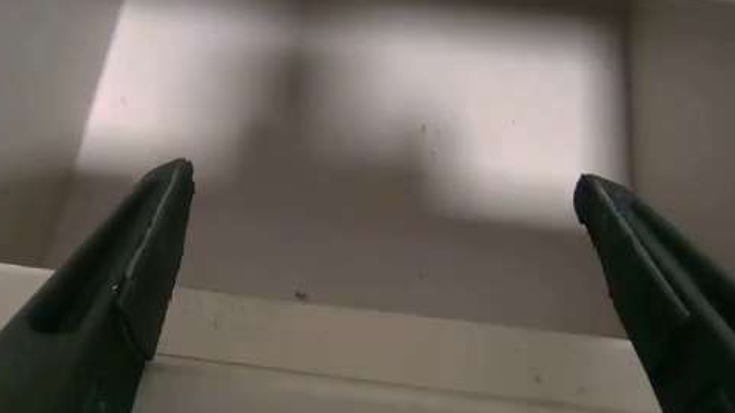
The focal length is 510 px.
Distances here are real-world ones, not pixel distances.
The segment joining the spot at column 612, row 111 and the spot at column 70, row 14 has a length of 292 mm.
distance from the spot at column 449, row 253 to the spot at column 153, row 16 is roughly 213 mm
From the look of it, the spot at column 419, row 14 is 293 mm from the camera.
From the viewpoint of this photo, the spot at column 153, row 16 is 284 mm away.
The range from the camera to the spot at column 612, row 111 is 287 mm.
In this image, the depth of the spot at column 449, row 253 is roughly 267 mm.
